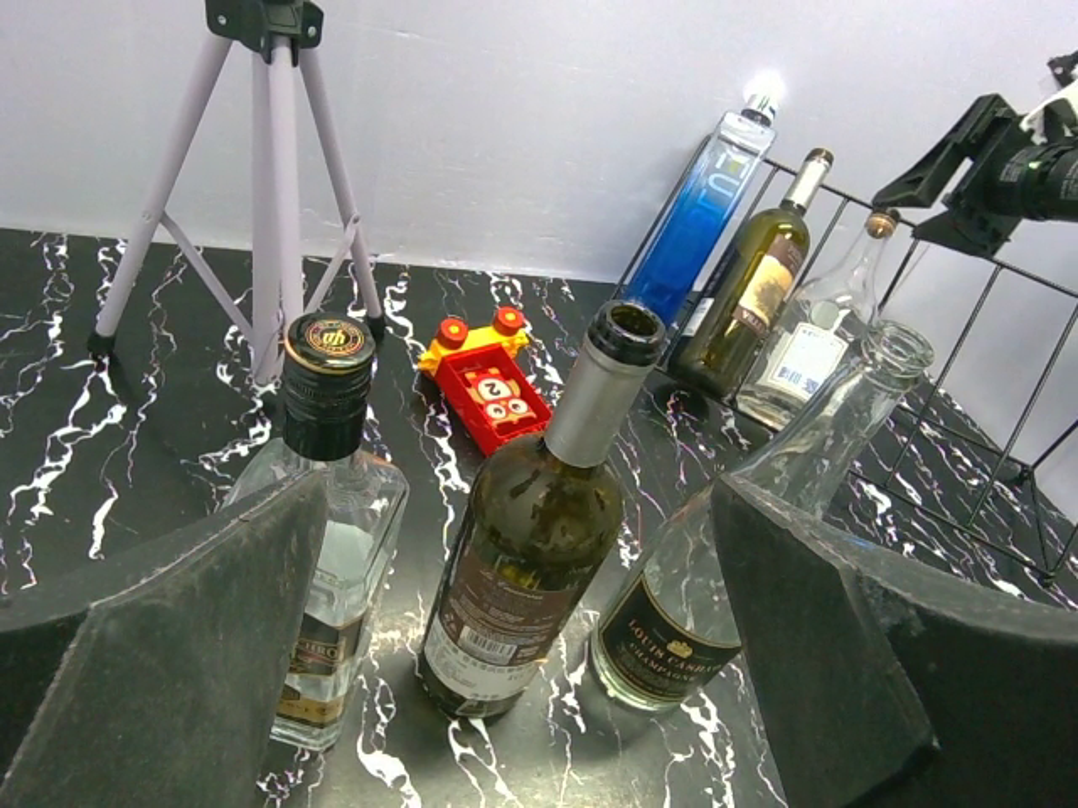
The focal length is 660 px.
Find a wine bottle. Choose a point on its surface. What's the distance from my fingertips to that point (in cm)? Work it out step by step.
Where the fingertips would meet: pixel (518, 490), depth ≈ 14.9 cm
Wine bottle: pixel (541, 526), depth ≈ 29.1 cm
Forward = object depth - fingertip depth = 29.1 - 14.9 = 14.2 cm
Right of the fingertips ≈ 0.8 cm
Down from the fingertips ≈ 3.3 cm
Total distance = sqrt(forward^2 + right^2 + down^2) = sqrt(14.2^2 + 0.8^2 + 3.3^2) = 14.6 cm
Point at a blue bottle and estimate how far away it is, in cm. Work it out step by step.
Location: (686, 231)
Edge pixels: (678, 187), (730, 216)
Span in the image = sqrt((730 - 678)^2 + (216 - 187)^2) = 60 px
Physical span ≈ 6.2 cm
Distance from the camera = focal length * physical span / span in the image = 660 * 6.2 / 60 = 68.2 cm
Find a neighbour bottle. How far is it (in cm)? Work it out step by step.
Location: (829, 312)
Edge pixels: (747, 413), (892, 234)
Span in the image = sqrt((892 - 747)^2 + (413 - 234)^2) = 230 px
Physical span ≈ 23.5 cm
Distance from the camera = focal length * physical span / span in the image = 660 * 23.5 / 230 = 67.4 cm
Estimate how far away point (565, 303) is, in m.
0.78
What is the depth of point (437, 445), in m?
0.57
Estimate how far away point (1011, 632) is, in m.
0.07
